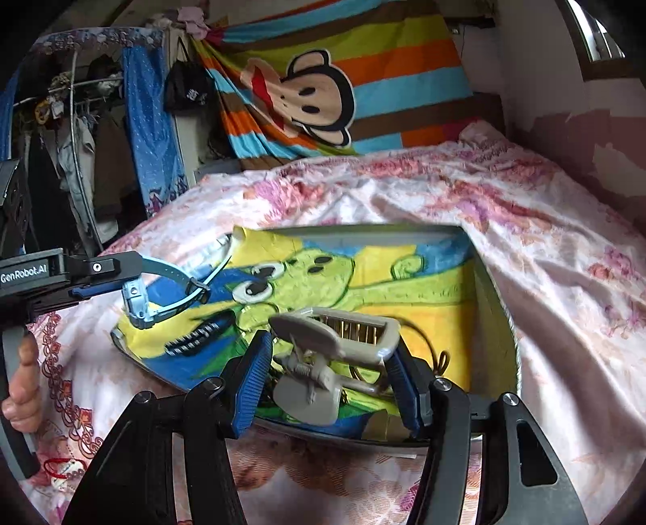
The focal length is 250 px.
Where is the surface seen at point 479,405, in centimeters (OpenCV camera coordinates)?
(5.3, 4.6, 6.4)

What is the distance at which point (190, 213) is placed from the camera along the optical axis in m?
0.455

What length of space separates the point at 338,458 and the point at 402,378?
0.237 ft

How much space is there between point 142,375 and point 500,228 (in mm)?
571

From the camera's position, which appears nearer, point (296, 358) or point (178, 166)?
point (296, 358)

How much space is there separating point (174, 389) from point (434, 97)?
1.625 metres

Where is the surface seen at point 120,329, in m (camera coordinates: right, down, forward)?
(-0.226, 0.063, 0.199)

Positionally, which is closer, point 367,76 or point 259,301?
point 259,301

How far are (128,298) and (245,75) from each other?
158.9 centimetres

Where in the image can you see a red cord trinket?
[60, 470]

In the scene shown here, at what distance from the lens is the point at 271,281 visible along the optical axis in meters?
0.290

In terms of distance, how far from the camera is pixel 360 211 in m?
0.466

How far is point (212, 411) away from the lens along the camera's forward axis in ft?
0.207

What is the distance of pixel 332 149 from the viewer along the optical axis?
50.83 inches

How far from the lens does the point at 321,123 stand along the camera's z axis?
4.158 feet

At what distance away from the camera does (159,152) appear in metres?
0.920

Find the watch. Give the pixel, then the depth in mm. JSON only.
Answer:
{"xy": [139, 301], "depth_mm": 141}

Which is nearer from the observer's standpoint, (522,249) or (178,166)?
(522,249)

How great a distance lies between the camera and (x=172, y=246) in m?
0.355
